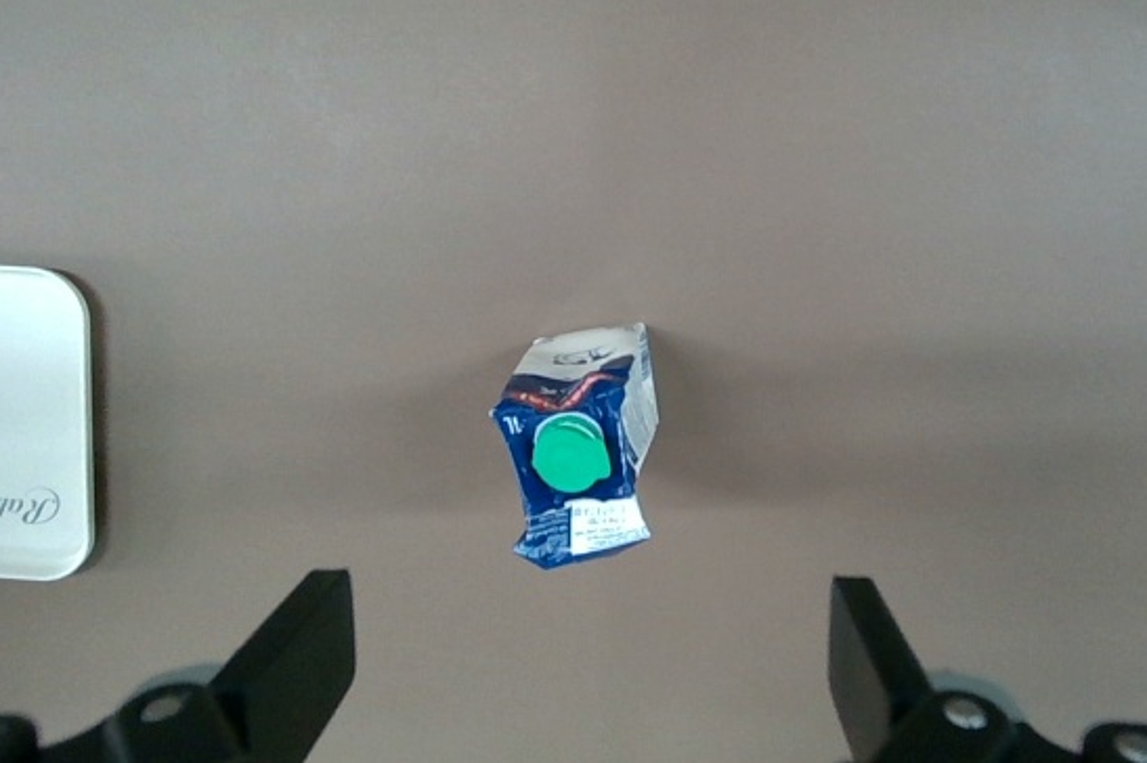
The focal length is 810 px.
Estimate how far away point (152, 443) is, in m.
0.559
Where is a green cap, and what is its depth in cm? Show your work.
Location: (571, 455)
Opposite edges: (572, 413), (572, 491)
Size in the image = 491 - 413 = 78 px
Physical size ≈ 3.4 cm
Depth = focal length * physical size / size in the image = 810 * 3.4 / 78 = 35.3 cm
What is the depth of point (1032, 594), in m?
0.562
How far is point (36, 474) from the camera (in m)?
0.557
